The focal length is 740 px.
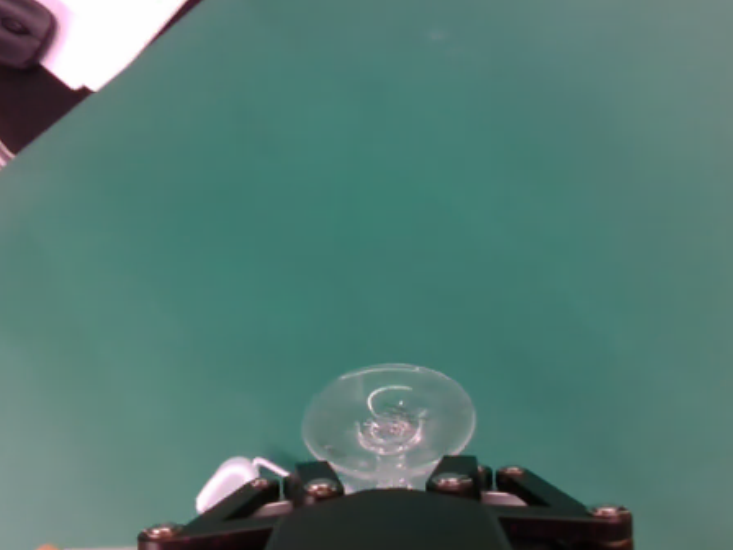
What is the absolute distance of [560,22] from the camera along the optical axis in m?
0.546

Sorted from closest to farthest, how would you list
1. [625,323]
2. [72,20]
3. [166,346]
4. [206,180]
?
[625,323], [166,346], [206,180], [72,20]

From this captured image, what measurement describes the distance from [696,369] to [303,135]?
0.312 meters

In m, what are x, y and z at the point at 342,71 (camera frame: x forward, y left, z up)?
(0.553, 0.018, 0.152)

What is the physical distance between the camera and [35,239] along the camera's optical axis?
0.538 m

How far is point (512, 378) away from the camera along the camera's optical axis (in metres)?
0.472

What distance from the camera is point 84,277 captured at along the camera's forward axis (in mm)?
526

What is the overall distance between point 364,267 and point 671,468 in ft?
0.763

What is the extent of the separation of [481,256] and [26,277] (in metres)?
0.319

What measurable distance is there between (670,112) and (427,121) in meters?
0.170

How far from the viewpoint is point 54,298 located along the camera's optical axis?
524mm

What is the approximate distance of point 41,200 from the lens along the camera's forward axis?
546 mm

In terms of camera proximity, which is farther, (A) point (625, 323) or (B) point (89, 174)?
(B) point (89, 174)

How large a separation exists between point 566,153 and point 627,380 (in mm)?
163

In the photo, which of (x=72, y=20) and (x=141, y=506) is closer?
(x=141, y=506)

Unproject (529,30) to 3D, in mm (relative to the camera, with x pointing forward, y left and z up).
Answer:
(547, -121, 181)

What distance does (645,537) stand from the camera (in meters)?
0.435

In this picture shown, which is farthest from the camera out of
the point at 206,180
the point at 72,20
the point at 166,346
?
the point at 72,20

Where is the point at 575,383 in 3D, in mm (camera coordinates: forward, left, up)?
(467, -133, -69)

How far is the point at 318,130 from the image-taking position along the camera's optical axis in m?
0.541

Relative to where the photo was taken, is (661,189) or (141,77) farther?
(141,77)

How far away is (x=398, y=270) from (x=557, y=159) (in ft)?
0.449

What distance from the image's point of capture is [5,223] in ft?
1.784
